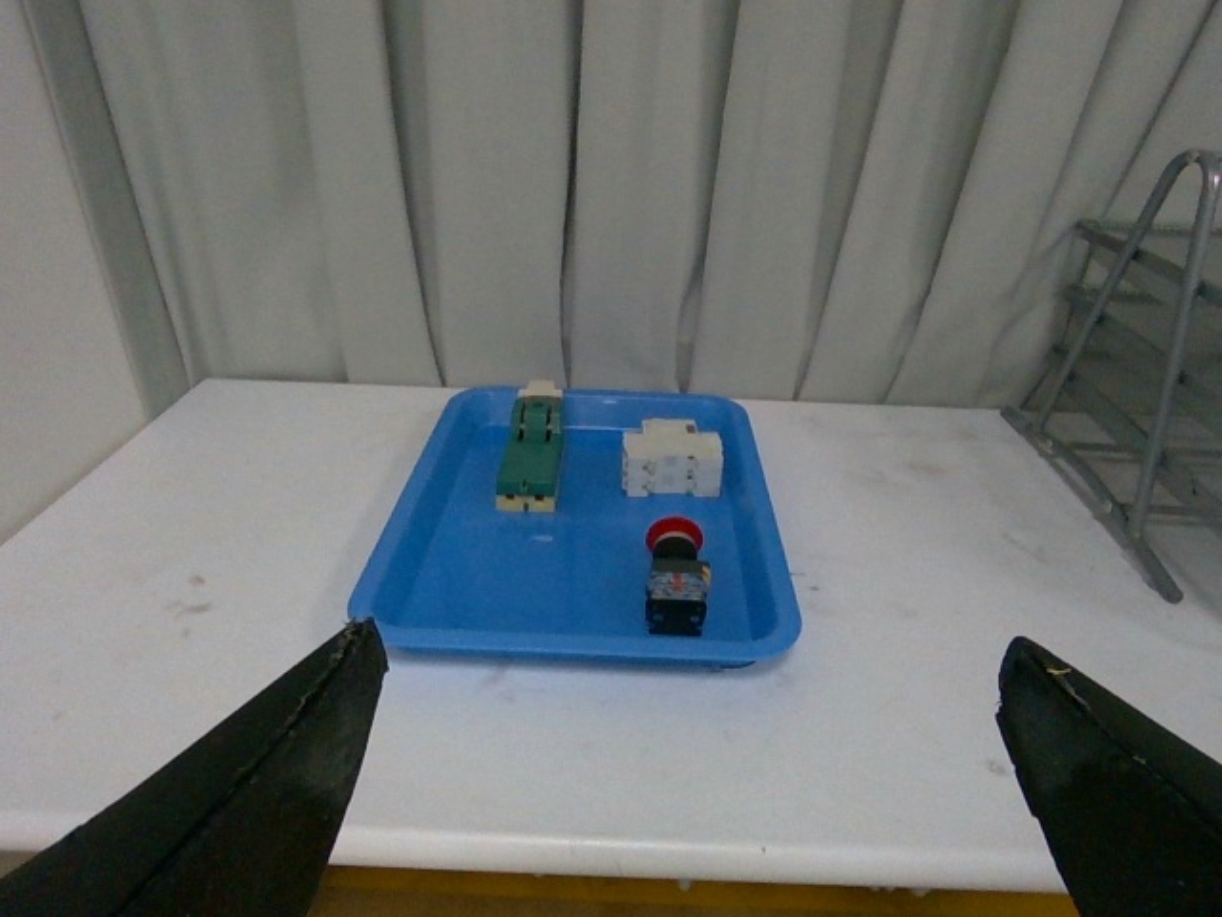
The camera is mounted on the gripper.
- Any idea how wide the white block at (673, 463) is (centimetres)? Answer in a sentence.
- The physical width of the white block at (673, 463) comes out to 7.7 cm.
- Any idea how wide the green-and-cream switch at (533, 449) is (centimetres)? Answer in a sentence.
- The physical width of the green-and-cream switch at (533, 449) comes out to 4.4 cm.
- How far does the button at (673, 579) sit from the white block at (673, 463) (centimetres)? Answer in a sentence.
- Taking depth into account, the white block at (673, 463) and the button at (673, 579) are 14.5 cm apart.
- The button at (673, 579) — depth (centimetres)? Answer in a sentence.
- The depth of the button at (673, 579) is 46.8 cm.
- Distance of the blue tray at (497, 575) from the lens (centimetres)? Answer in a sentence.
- From the viewpoint of this photo, the blue tray at (497, 575) is 51.6 cm away.
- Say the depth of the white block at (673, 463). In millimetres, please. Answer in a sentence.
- From the viewpoint of this photo, the white block at (673, 463) is 594 mm away.
